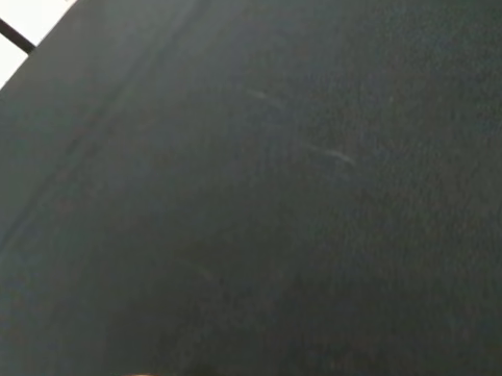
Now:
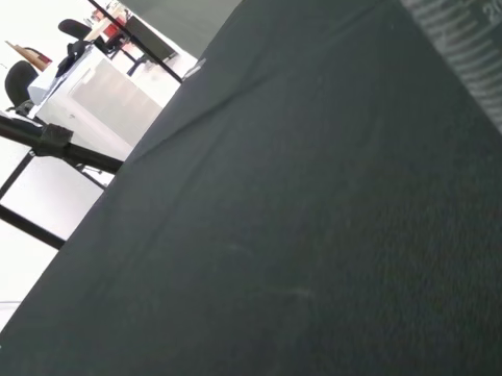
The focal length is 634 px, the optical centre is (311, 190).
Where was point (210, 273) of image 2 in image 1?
[233, 116]
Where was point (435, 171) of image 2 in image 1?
[488, 70]
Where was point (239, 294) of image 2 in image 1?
[269, 144]
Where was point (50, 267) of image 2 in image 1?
[23, 64]
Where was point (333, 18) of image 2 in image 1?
out of view
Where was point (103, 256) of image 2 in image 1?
[93, 68]
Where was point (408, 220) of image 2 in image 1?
[457, 112]
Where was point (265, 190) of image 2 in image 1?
[292, 43]
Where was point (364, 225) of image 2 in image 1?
[408, 106]
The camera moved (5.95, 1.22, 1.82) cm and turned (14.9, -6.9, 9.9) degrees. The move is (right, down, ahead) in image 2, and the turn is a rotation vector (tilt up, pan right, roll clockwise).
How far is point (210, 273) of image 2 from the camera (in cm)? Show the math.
In image 1: (233, 116)
Lens distortion: small
With the camera's turn undone = (233, 116) rotated by (-14.9, 6.9, -9.9) degrees = (312, 289)
Disparity in x = 312 − 210 = 102 px
Pixels from centre = 312 − 311 = 1 px
Depth = (focal length × move right − pixels from centre × move ahead) / disparity = (634 × 5.95 − 1 × 1.82) / 102 = (3772.3 − 1.82) / 102 = 3770.48 / 102 = 37.0 cm
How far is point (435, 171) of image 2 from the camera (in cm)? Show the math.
In image 1: (488, 70)
Lens distortion: small
With the camera's turn undone = (488, 70) rotated by (-14.9, 6.9, -9.9) degrees = (559, 198)
Disparity in x = 559 − 435 = 124 px
Pixels from centre = 559 − 311 = 248 px
Depth = (focal length × move right − pixels from centre × move ahead) / disparity = (634 × 5.95 − 248 × 1.82) / 124 = (3772.3 − 451.36) / 124 = 3320.94 / 124 = 26.8 cm
